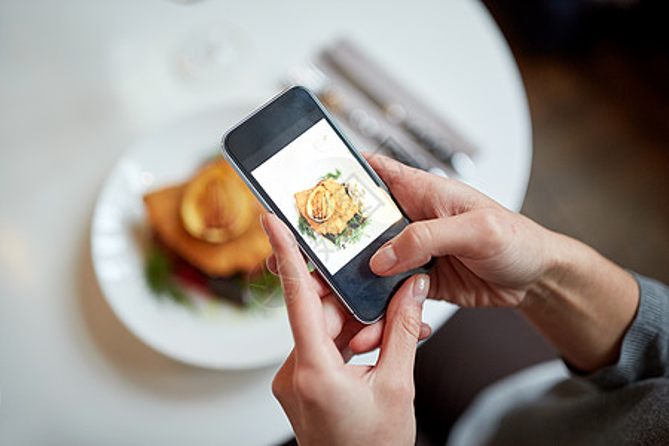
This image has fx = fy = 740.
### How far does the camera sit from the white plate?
About 0.733m.

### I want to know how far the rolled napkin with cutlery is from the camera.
About 0.798m.

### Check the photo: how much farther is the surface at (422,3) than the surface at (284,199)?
About 0.225m.

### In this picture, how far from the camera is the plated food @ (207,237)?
About 0.739m.

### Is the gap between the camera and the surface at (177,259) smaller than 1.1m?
Yes.

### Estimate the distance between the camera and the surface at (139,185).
About 0.746m.

